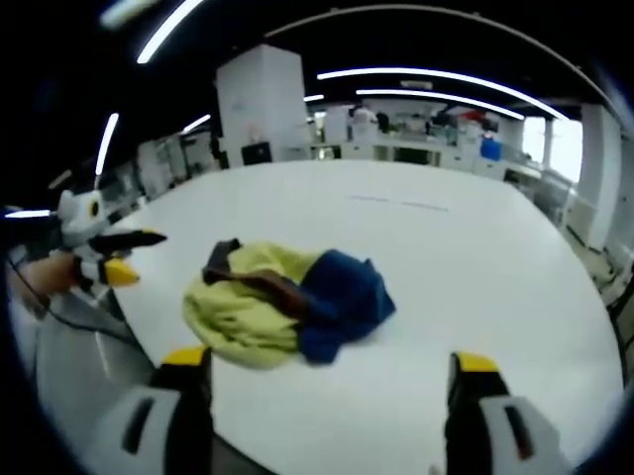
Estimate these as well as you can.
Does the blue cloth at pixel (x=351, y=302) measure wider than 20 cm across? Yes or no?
no
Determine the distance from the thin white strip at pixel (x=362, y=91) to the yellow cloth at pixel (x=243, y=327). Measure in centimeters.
659.2
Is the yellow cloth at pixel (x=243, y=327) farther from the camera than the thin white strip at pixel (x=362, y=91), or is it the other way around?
thin white strip
